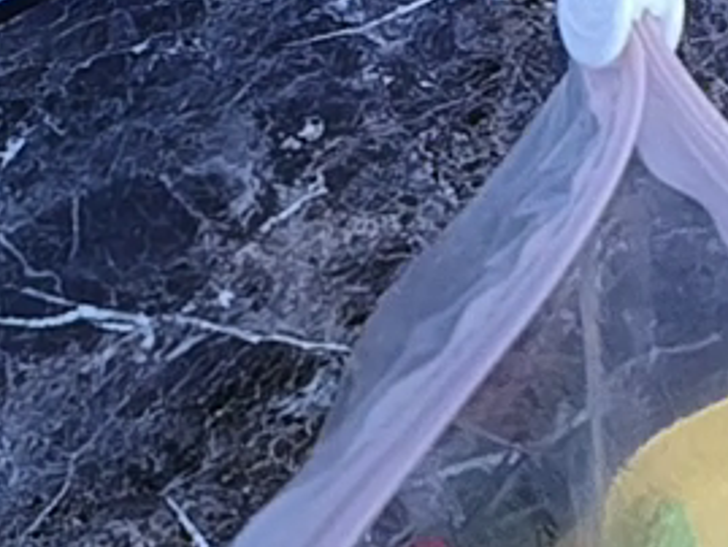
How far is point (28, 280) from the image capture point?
424 mm

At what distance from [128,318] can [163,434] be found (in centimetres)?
6.0

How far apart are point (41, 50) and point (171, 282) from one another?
16.9 cm

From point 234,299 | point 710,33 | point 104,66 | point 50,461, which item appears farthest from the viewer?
point 710,33

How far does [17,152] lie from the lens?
0.457m

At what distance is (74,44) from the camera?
497mm

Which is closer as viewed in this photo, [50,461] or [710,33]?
[50,461]

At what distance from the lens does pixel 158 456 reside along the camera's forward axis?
393mm

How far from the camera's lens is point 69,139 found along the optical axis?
0.466m

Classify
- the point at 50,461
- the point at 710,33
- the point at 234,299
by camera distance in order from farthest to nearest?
the point at 710,33 > the point at 234,299 > the point at 50,461

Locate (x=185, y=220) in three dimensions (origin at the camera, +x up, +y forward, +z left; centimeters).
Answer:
(2.6, 45.1, 8.8)

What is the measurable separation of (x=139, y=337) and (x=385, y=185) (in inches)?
5.85

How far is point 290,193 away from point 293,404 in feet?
0.369

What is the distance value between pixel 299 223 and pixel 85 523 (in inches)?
7.03

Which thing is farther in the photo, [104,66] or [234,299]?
[104,66]

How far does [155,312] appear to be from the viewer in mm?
426

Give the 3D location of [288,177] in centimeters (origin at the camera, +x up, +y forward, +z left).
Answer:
(4.9, 47.2, 3.9)

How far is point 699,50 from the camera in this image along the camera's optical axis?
0.561 meters

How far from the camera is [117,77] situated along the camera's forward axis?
489mm

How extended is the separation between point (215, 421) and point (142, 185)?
13.1cm

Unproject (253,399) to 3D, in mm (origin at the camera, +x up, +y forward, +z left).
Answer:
(-56, 412, 49)

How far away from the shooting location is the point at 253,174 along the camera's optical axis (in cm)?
47.0
